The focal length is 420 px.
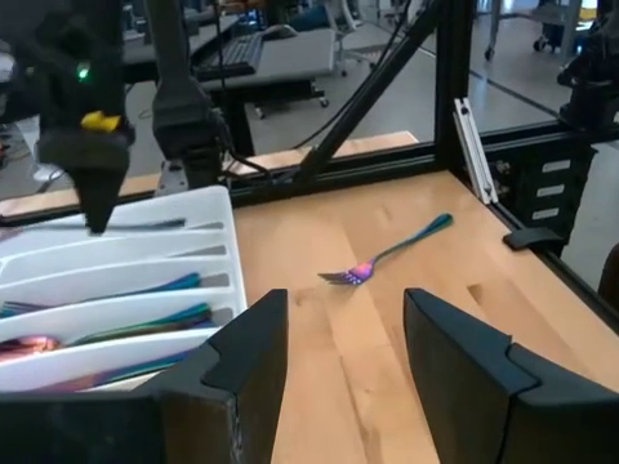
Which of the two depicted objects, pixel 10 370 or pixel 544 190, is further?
pixel 544 190

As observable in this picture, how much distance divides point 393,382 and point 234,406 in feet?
1.02

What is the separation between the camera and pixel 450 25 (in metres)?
0.52

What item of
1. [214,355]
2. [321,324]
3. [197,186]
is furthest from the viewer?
[197,186]

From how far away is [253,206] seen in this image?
60.7 cm

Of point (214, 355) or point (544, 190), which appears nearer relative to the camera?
point (214, 355)

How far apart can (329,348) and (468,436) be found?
1.011ft

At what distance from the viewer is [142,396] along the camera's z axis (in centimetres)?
3.5

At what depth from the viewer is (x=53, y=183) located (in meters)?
2.81

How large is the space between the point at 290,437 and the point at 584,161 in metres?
0.61

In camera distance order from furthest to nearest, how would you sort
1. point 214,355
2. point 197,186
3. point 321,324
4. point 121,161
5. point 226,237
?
point 197,186 → point 226,237 → point 321,324 → point 121,161 → point 214,355

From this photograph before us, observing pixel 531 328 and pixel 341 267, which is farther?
pixel 341 267

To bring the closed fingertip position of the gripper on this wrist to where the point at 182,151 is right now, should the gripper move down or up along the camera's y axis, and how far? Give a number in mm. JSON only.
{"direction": "up", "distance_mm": 129}

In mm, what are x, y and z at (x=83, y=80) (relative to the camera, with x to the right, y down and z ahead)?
(-173, -116, 320)

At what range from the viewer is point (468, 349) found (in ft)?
0.24

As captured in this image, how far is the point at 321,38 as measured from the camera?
4.123ft

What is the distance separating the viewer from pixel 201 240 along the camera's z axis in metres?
0.51

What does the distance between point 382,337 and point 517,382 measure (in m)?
0.33

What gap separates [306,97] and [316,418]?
2.785 ft

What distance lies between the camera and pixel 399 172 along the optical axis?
2.036 ft

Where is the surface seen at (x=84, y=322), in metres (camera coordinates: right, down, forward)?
(-0.214, 0.087, 0.397)

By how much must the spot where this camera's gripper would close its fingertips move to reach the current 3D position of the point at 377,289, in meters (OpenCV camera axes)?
(0.058, 0.039, 0.322)

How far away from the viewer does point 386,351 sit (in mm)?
365

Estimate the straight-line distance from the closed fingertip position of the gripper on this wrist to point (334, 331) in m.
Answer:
0.29

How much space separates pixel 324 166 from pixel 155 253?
0.26 metres

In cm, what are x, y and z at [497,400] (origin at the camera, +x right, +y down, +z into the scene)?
(2.9, 2.6, 6.5)

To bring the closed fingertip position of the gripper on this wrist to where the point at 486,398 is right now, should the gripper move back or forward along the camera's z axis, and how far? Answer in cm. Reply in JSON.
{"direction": "back", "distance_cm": 4.2}
